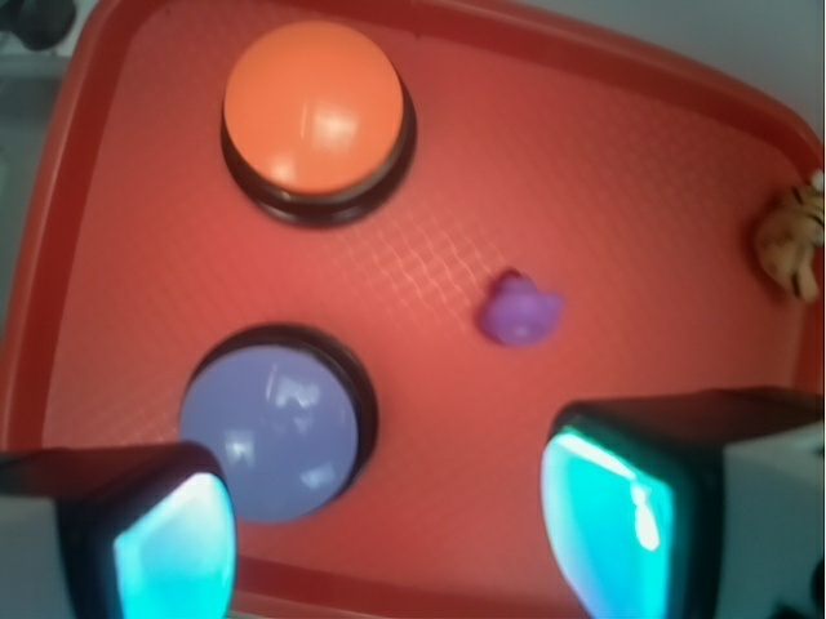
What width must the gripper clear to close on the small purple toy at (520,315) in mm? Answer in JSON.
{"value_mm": 29}

